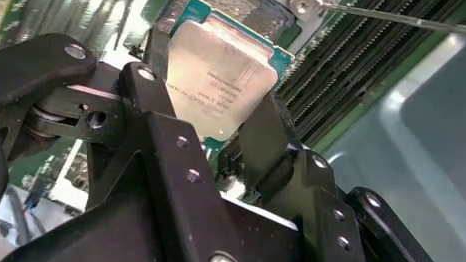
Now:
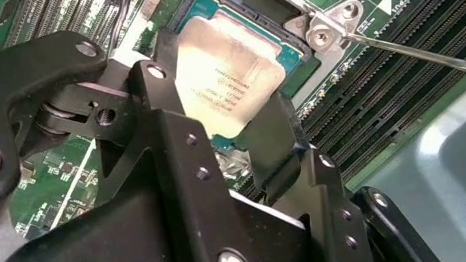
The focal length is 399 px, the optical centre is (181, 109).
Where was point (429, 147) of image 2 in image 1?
[391, 108]
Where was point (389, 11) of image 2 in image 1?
out of view
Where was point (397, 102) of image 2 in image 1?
[365, 66]
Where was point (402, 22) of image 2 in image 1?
out of view
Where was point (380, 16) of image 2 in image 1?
out of view
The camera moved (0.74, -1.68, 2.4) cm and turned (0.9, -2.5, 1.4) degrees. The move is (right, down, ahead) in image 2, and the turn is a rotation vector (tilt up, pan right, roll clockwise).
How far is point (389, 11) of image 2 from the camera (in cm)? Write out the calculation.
Match in image 1: out of view, so can't triangulate
Depth ≈ 14.2 cm
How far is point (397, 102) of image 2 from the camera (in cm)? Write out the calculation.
Match in image 1: (365, 66)
Lens distortion: small
With the camera's turn undone = (365, 66) rotated by (-0.9, 2.5, -1.4) degrees = (385, 67)
Disparity in y = 67 − 102 = -35 px
Pixels from centre = 67 − 109 = -42 px
Depth = (focal length × move down − pixels from centre × move ahead) ÷ disparity = (399 × (-1.68) − (-42) × 2.4) ÷ (-35) = (-670.32 − (-100.8)) ÷ (-35) = -569.52 ÷ (-35) = 16.3 cm
